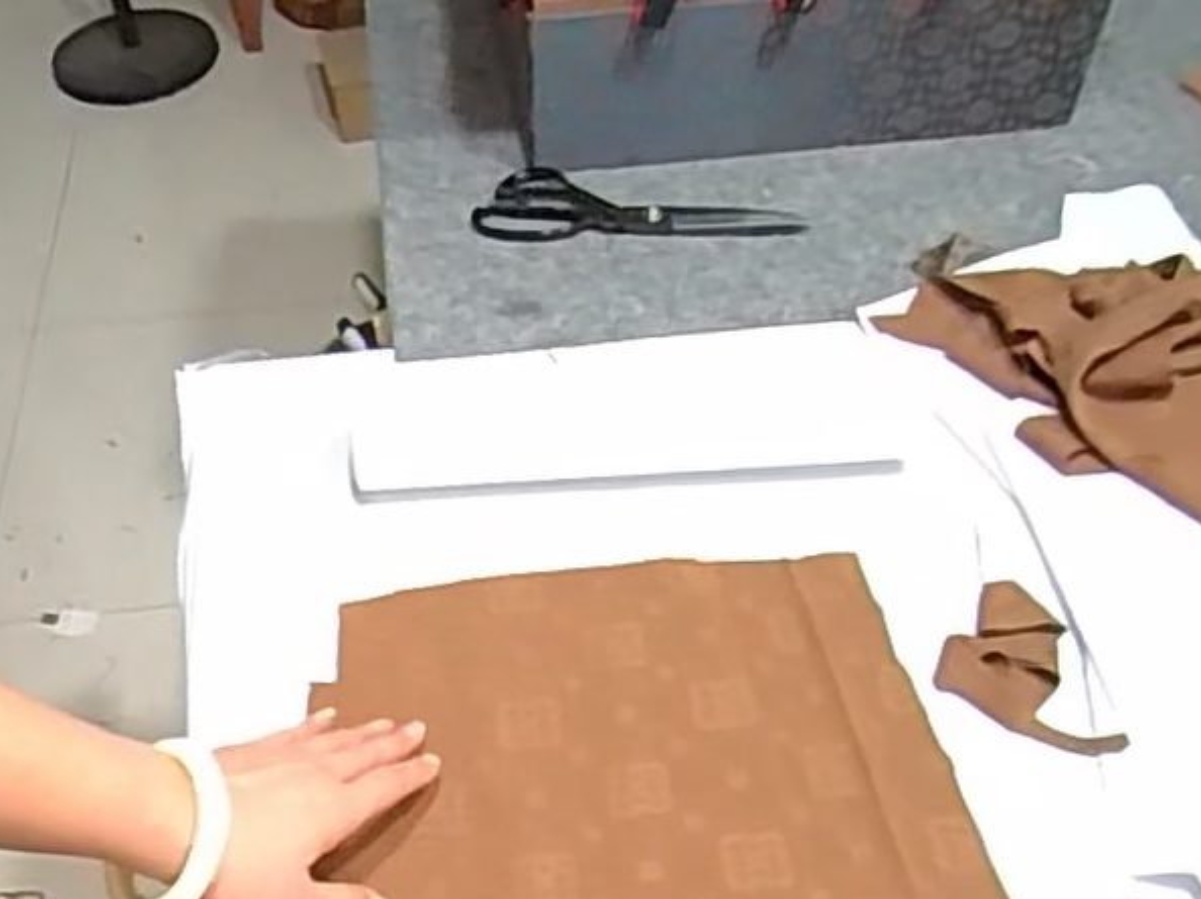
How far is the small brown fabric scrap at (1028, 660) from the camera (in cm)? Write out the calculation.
Edge pixels: (945, 639), (1128, 746)
Actual span across the view ≈ 12.3 cm
Span in pixels = √((1128 − 945)² + (746 − 639)²) = 212 px
Focal length ≈ 1240 px
Distance from the camera = focal length × actual span / span in pixels = 1240 × 12.3 / 212 = 71.9 cm
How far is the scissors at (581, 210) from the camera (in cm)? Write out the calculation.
Edge pixels: (469, 217), (802, 219)
Actual span across the view ≈ 26.6 cm
Span in pixels = √((802 − 469)² + (219 − 217)²) = 333 px
Distance from the camera = focal length × actual span / span in pixels = 1240 × 26.6 / 333 = 99.1 cm
